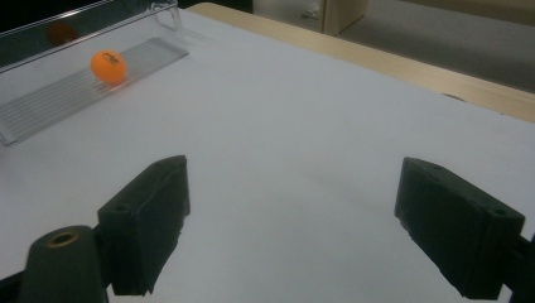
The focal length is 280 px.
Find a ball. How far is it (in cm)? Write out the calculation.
Location: (107, 67)
Endpoints: (95, 75), (123, 60)
Apparent size = √((123 − 95)² + (75 − 60)²) = 32 px
True size ≈ 3.8 cm
Distance = focal length × true size / apparent size = 280 × 3.8 / 32 = 33.2 cm
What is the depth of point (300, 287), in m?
0.185
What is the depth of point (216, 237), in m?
0.213
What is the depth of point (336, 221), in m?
0.217
